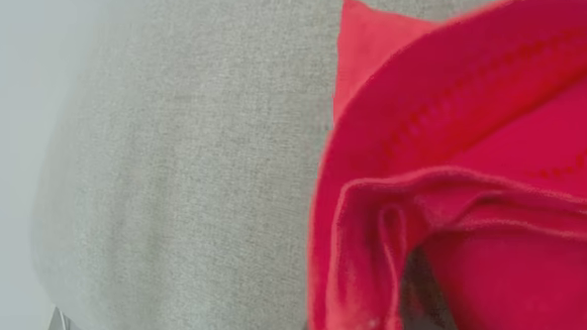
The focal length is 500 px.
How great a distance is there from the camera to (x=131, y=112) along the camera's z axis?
0.401 metres

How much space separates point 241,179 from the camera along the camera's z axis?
26.4cm

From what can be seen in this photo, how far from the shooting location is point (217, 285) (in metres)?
0.258

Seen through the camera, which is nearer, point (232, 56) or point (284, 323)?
point (284, 323)

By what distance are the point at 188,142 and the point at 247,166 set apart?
6.7 centimetres

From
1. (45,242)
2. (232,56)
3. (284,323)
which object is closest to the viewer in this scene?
(284,323)

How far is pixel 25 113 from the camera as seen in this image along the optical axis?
0.943 metres

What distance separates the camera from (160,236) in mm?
318

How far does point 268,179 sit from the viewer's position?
248 mm

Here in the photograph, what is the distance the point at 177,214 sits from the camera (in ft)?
1.009

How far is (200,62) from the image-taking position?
13.21 inches

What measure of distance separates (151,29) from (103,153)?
0.102 metres

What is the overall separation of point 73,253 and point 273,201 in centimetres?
24.3

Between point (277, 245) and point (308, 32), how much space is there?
0.105 m

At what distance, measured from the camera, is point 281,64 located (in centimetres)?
26.6

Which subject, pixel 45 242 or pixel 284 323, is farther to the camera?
pixel 45 242

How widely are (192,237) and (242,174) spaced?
5.2 cm

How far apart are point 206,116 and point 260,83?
4.9 centimetres

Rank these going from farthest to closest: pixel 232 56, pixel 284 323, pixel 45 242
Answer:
pixel 45 242 > pixel 232 56 > pixel 284 323

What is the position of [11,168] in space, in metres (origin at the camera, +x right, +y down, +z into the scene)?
(-0.457, 0.011, 0.927)

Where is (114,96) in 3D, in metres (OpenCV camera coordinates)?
(-0.138, -0.052, 0.439)

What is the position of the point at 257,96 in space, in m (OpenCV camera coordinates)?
(-0.018, -0.035, 0.274)
